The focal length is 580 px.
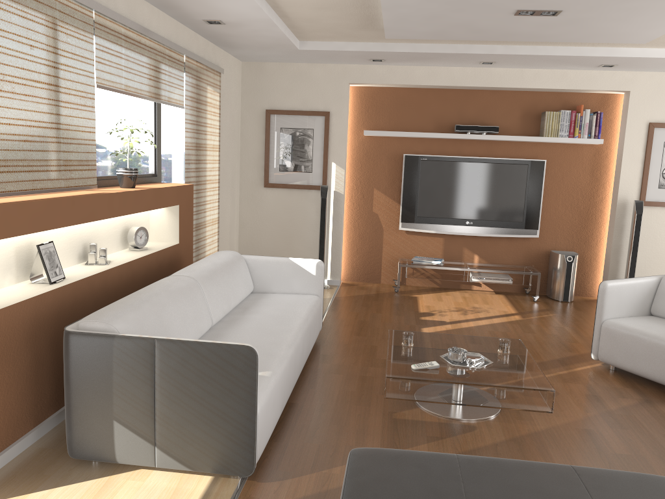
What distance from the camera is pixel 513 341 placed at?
3.89 meters

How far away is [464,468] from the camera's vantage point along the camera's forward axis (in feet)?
7.03

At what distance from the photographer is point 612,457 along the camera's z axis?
9.77 feet

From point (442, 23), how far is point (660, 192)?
3.47 metres

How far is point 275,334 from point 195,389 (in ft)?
3.48

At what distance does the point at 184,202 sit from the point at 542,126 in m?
4.03

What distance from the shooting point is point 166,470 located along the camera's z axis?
268cm

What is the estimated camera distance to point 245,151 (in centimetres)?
668

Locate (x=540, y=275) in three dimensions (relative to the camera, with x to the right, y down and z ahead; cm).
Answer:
(228, 28, 631)

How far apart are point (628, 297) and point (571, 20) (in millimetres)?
2083

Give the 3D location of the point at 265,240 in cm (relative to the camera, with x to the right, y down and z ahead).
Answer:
(-79, -11, 681)

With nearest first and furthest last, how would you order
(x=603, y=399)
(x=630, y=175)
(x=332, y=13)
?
(x=603, y=399) → (x=332, y=13) → (x=630, y=175)

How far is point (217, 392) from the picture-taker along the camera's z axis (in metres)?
2.51

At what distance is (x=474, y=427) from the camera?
10.7 ft

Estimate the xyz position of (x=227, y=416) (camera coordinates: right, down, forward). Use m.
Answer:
(-0.46, 0.73, 2.52)

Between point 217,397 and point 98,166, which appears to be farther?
point 98,166

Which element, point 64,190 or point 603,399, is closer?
point 64,190

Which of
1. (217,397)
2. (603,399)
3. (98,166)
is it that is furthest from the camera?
(98,166)

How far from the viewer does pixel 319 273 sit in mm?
4616

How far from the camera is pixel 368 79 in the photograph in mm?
6400

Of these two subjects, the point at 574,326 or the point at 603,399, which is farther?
the point at 574,326

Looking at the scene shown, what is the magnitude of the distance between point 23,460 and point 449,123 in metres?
5.39

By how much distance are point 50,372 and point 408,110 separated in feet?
16.0
